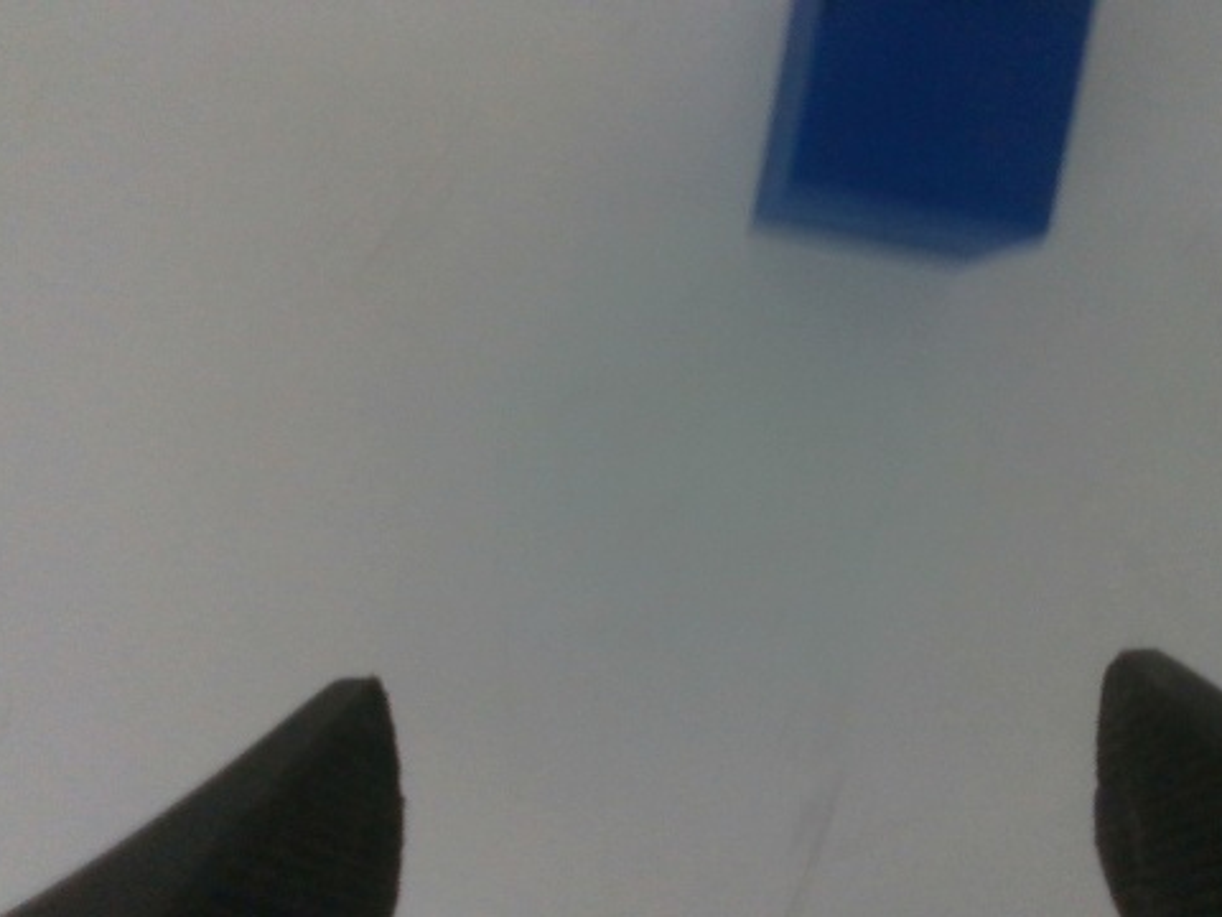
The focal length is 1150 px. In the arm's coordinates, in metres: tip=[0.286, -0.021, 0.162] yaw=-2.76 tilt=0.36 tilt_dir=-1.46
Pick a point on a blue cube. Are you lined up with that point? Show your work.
Blue cube: pixel (927, 90)
Spot straight below the gripper: (688, 571)
Error right in the picture ~ 0.042 m
Error up in the picture ~ 0.089 m
Picture right, in the arm's axes = (cos(yaw), sin(yaw)) = (cos(-2.76), sin(-2.76)) = (-0.928, -0.372)
Picture up, in the arm's axes = (-sin(yaw), cos(yaw)) = (0.372, -0.928)
Move = error right * picture right + error up * picture up = 0.042 * (-0.928, -0.372) + 0.089 * (0.372, -0.928) = (-0.006, -0.098) m
Goal = tip + move = (0.286, -0.021) + (-0.006, -0.098) = (0.280, -0.119) m
Length of the move = sqrt((-0.006)**2 + (-0.098)**2) = 0.098 m
Lined up (within 0.02 m)? 0.098 >= 0.02, so no
